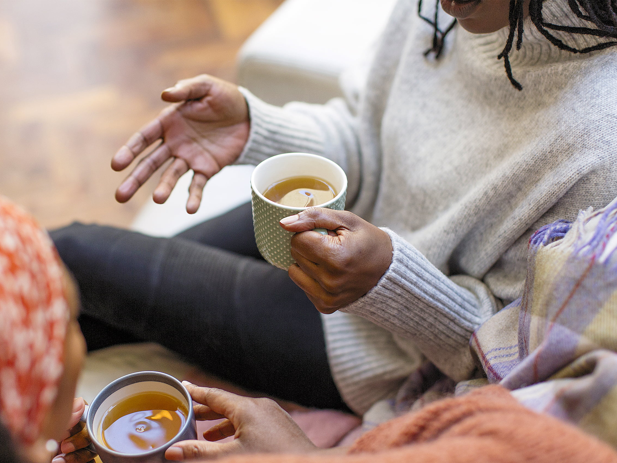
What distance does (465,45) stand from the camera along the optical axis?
2.69ft

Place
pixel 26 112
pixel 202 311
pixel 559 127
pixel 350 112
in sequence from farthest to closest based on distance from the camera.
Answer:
pixel 26 112 → pixel 350 112 → pixel 202 311 → pixel 559 127

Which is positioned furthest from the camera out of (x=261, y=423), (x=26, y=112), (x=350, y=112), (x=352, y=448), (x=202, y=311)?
(x=26, y=112)

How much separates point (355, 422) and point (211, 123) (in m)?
0.52

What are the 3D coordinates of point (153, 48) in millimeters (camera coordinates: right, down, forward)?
(-656, -777, 2225)

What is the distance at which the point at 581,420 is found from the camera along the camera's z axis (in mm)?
457

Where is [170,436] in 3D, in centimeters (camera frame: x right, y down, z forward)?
(-14, 21, 54)

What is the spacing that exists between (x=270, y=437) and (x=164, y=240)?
45cm

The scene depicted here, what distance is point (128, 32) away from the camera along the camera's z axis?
2288mm

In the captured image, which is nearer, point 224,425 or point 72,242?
point 224,425

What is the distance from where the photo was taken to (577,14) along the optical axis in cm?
67

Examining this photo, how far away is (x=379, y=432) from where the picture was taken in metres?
0.48

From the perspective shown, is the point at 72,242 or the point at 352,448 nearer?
the point at 352,448

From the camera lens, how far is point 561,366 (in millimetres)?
517

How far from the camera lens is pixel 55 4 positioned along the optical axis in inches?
93.4

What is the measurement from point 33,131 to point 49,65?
1.26 ft

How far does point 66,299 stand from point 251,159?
1.57ft

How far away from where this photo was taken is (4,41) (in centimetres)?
220

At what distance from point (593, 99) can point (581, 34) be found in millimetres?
86

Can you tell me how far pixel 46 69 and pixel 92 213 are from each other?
802 mm

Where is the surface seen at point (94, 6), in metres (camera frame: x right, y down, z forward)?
(-0.98, -1.03, 2.39)

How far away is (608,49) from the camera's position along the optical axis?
69 cm
